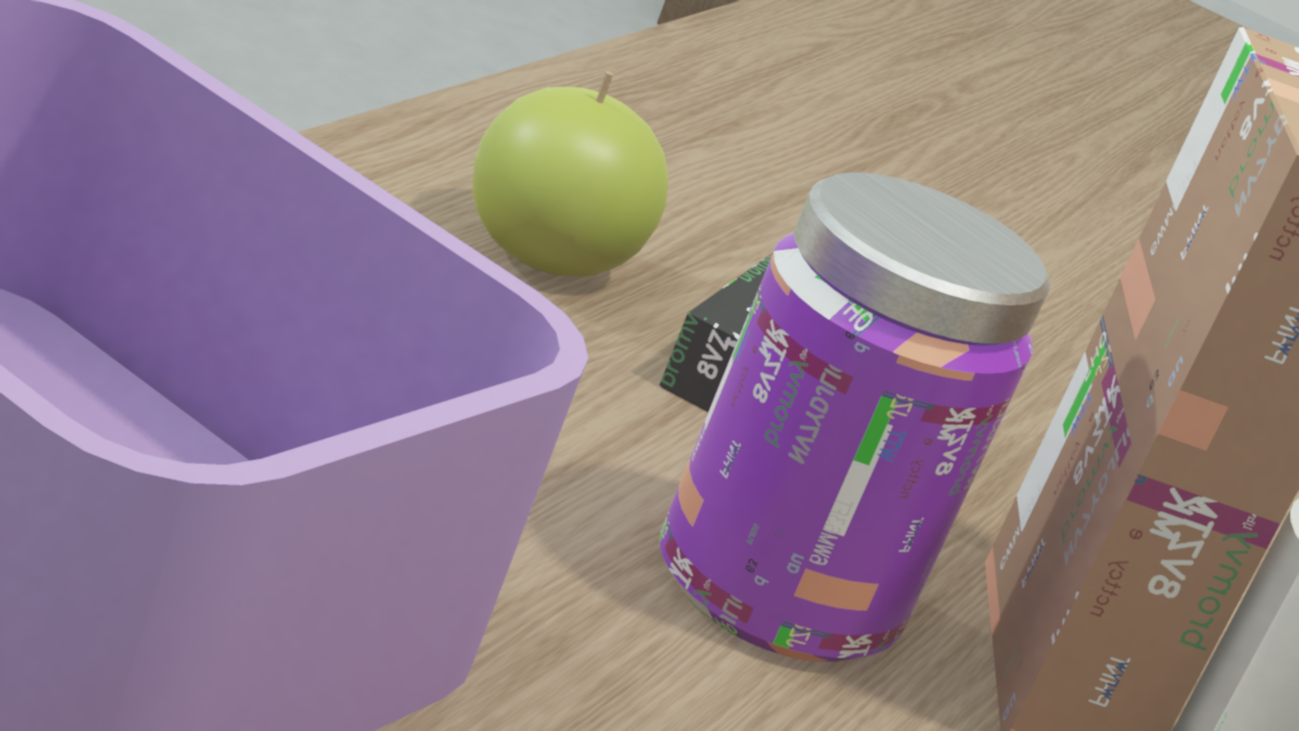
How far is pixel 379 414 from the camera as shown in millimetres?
613

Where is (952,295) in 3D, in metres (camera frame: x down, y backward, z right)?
(-0.017, -0.603, 0.073)

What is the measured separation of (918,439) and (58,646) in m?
0.231

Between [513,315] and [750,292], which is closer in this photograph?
[513,315]

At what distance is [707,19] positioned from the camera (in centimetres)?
110.3

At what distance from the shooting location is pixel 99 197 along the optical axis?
0.654 metres

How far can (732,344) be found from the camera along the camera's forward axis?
29.60 inches

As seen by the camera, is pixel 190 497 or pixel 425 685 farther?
pixel 425 685

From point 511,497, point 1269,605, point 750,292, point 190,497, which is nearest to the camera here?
point 190,497

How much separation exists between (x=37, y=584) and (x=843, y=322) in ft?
0.720

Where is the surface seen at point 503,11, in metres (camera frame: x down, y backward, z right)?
(-0.492, -3.473, -0.203)

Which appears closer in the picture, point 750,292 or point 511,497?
point 511,497

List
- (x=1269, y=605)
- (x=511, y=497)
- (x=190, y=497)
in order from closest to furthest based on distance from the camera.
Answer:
(x=190, y=497) < (x=511, y=497) < (x=1269, y=605)

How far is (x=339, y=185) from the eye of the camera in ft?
1.991

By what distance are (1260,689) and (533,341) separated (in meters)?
0.183

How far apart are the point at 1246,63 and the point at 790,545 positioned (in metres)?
0.171

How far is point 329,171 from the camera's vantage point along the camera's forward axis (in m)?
0.608

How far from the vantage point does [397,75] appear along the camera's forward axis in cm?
312.8

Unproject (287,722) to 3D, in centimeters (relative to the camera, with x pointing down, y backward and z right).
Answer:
(7.6, -52.9, -7.7)

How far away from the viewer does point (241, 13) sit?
3.132 m

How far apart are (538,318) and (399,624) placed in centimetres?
8.0

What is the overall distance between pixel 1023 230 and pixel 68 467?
60.3 cm

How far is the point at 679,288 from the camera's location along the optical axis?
0.837 meters
